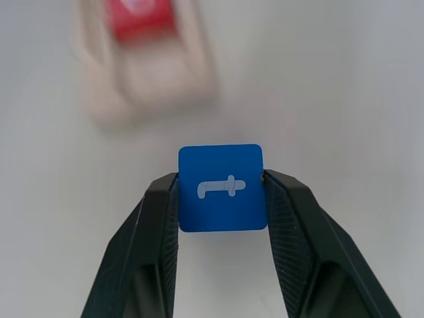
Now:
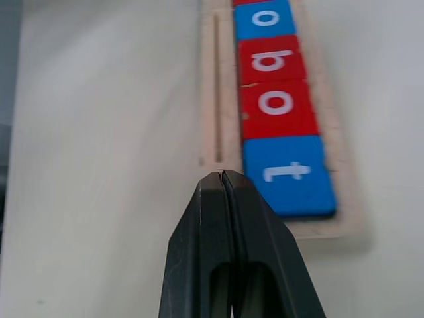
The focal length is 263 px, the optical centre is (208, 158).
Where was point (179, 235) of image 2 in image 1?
on the gripper
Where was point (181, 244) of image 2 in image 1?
on the gripper
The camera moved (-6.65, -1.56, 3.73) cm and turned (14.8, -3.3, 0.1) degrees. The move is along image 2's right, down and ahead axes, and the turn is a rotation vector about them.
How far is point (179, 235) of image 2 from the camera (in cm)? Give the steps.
Match in image 1: it moves with the camera, so can't triangulate
Depth by eye ≈ 6.6 cm
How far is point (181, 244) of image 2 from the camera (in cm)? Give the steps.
Match in image 1: it moves with the camera, so can't triangulate
Depth by eye ≈ 6.3 cm
